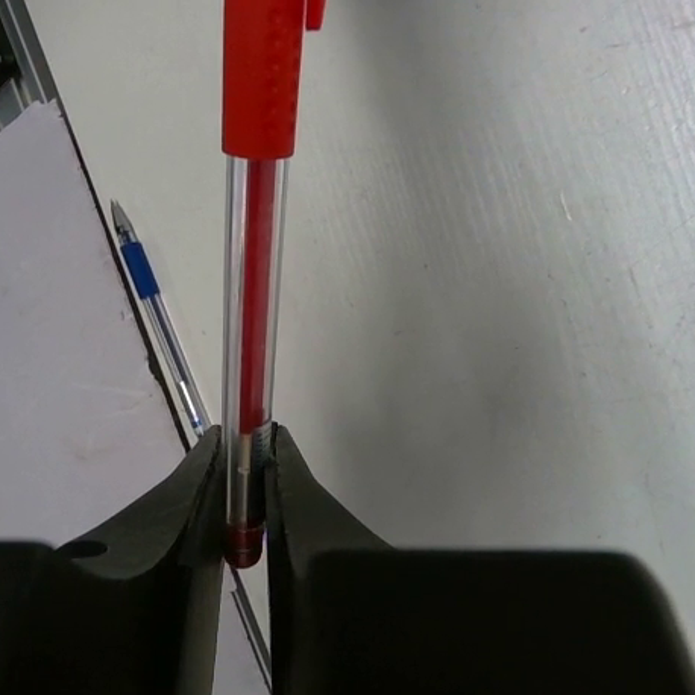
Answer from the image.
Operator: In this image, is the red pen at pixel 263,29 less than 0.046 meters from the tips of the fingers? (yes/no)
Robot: No.
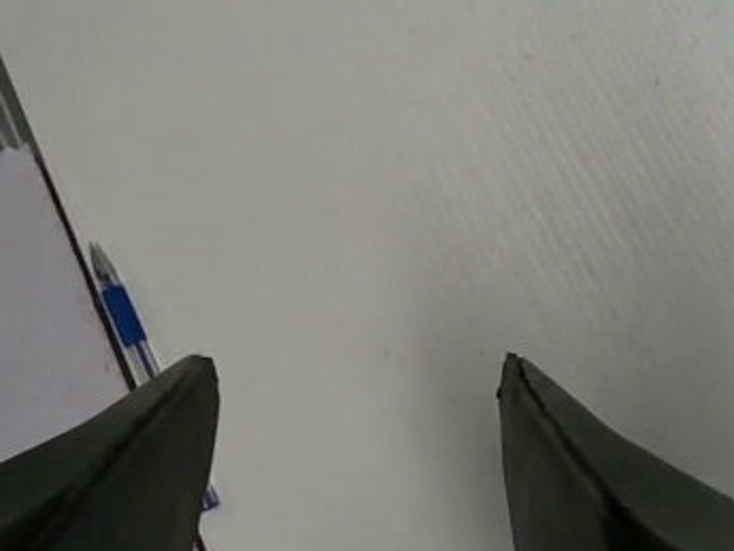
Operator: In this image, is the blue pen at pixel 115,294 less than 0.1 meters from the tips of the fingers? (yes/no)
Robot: No.
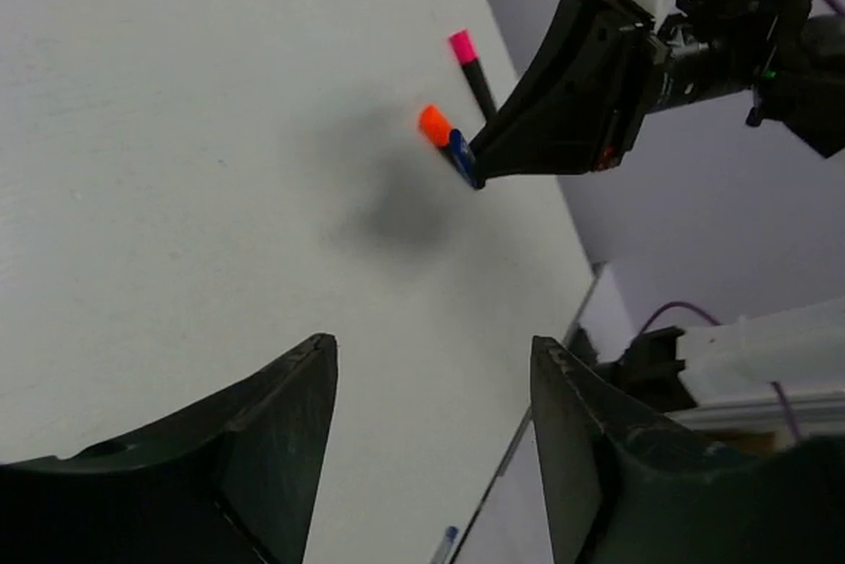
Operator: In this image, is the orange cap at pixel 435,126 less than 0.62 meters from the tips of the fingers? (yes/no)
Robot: Yes.
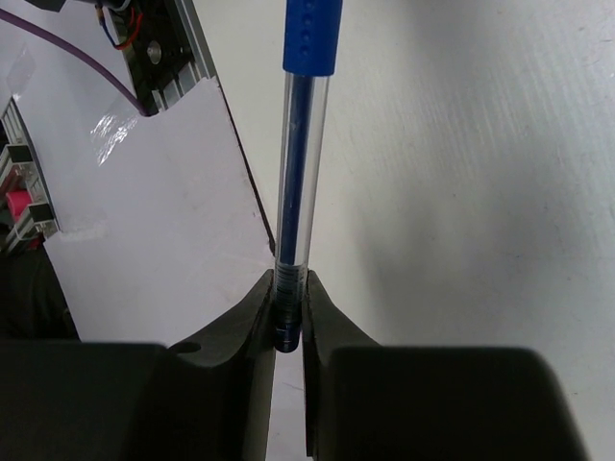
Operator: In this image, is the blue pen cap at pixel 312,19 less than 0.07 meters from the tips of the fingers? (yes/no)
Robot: No.
